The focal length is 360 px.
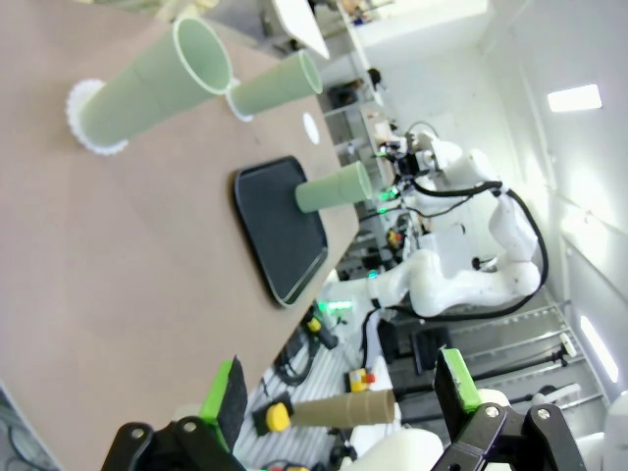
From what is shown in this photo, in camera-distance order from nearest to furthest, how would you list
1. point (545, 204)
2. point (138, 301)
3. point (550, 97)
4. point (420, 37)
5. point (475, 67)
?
point (138, 301), point (550, 97), point (420, 37), point (545, 204), point (475, 67)

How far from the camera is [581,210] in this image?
3119 millimetres

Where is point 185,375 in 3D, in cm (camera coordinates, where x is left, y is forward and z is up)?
(15.2, 38.8, -15.9)

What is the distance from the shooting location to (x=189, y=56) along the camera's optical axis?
1.067ft

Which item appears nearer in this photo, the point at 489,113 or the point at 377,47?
the point at 377,47

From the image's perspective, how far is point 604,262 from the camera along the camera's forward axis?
2.829m

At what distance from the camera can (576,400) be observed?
2.768 m

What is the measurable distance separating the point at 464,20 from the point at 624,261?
10.039 ft

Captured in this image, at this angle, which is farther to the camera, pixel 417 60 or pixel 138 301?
pixel 417 60

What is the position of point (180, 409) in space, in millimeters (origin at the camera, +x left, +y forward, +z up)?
(143, 335, -179)

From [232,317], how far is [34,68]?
41.8cm

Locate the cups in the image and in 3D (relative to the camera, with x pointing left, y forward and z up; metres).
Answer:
(147,88), at (0.151, 0.281, 0.139)

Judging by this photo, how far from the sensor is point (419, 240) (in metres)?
2.804

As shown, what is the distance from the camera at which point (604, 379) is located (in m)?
2.734

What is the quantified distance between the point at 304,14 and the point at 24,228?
5.339 feet

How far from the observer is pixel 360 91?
4537mm

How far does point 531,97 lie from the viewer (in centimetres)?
343.4

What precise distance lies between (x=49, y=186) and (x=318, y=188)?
577mm
